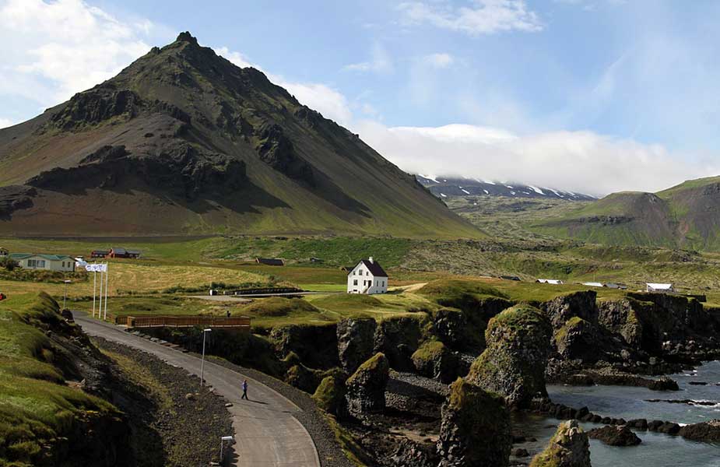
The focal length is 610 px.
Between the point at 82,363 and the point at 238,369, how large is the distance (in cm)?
1861

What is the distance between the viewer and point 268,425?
41.7 m

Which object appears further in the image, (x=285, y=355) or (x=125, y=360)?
(x=285, y=355)

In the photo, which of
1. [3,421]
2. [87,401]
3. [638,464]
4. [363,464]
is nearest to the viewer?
[3,421]

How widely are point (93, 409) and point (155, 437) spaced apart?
8124 millimetres

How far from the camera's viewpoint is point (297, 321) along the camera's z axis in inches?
3066

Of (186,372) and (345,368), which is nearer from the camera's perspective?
(186,372)

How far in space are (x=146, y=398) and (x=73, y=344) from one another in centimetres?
822

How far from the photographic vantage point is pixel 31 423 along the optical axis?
23828mm

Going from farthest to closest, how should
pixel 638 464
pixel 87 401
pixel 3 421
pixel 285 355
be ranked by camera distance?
pixel 285 355 > pixel 638 464 > pixel 87 401 > pixel 3 421

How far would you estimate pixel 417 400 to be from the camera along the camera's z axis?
66750 millimetres

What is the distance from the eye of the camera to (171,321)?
222 ft

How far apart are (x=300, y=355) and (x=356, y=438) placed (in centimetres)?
2450

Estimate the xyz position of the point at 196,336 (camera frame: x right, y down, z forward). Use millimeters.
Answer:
(-17733, 11189, 65688)

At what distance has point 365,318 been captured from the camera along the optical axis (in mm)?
78750

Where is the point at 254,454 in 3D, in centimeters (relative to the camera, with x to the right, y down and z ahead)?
(-629, 1311, 3597)

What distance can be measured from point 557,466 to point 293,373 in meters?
33.5

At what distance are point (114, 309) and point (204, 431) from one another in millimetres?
43951

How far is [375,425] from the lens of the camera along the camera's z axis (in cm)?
5719

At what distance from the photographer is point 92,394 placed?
33812 mm

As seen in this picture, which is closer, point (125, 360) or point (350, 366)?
point (125, 360)

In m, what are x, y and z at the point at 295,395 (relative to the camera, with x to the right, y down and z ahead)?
(-5.51, 13.84, 51.62)

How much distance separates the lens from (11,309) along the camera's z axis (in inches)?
1927
